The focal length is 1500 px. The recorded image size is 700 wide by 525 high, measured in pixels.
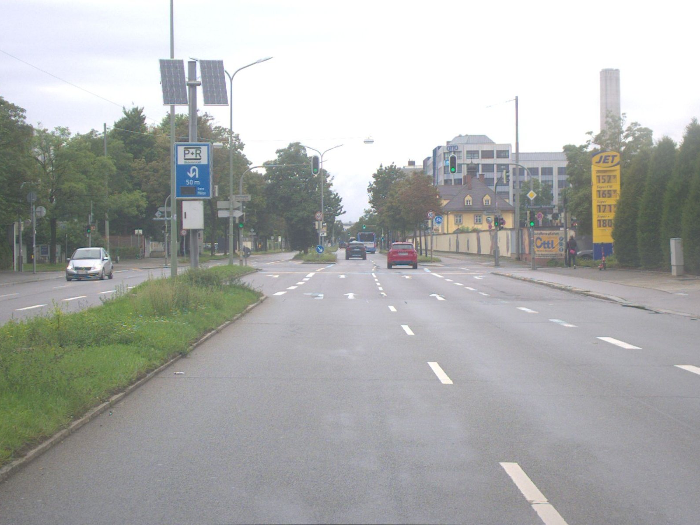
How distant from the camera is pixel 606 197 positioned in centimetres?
7744

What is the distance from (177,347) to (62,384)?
6.17 m

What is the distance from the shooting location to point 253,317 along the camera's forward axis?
30.4 m

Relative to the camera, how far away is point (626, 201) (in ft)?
254

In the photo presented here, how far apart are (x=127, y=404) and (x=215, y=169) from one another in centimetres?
2647

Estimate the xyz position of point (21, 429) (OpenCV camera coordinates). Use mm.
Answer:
(-2249, 1137, 10220)

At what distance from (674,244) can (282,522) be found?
56271mm

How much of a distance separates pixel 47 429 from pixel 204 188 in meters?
29.4

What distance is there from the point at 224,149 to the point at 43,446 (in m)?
29.5

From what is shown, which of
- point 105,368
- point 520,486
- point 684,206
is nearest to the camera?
point 520,486

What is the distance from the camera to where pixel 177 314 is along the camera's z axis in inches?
947

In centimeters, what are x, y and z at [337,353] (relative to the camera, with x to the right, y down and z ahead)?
(-17, 127, 2111)

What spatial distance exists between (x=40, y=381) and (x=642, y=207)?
58.0 meters

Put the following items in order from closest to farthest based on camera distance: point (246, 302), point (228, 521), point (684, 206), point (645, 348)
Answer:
point (228, 521), point (645, 348), point (246, 302), point (684, 206)

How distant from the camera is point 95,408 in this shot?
41.0 feet

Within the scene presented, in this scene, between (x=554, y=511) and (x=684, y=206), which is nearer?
(x=554, y=511)

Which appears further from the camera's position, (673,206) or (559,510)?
(673,206)

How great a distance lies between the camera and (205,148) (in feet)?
131

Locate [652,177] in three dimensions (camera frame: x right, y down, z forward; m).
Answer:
(13.71, -3.82, 68.08)

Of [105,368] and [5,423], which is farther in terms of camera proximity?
[105,368]

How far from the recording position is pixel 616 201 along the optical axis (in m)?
77.4

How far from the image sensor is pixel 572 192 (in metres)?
80.0

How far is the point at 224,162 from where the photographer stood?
39.9 metres
